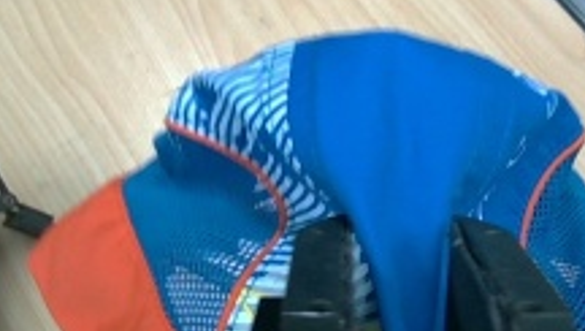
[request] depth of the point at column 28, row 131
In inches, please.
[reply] 16.7
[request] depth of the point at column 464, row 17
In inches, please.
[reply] 18.1
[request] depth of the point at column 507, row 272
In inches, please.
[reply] 3.2
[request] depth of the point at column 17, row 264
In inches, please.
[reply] 15.1
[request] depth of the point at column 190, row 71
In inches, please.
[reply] 17.4
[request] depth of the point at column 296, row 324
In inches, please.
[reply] 2.9
